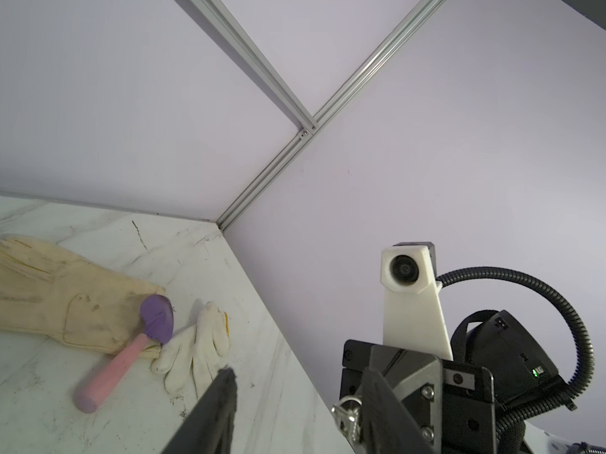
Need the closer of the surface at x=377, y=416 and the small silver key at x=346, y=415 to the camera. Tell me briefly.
The surface at x=377, y=416.
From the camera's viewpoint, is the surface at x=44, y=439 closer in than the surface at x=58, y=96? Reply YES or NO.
YES
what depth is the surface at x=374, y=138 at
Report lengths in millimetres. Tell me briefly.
Depth: 744 mm.
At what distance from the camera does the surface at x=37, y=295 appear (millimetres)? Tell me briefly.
Depth: 349 mm.
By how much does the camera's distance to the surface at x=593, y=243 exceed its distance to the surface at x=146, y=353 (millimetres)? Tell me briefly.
Approximately 172 mm.
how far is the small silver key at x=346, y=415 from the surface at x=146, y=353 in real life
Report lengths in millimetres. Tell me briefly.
Close to 377 mm.
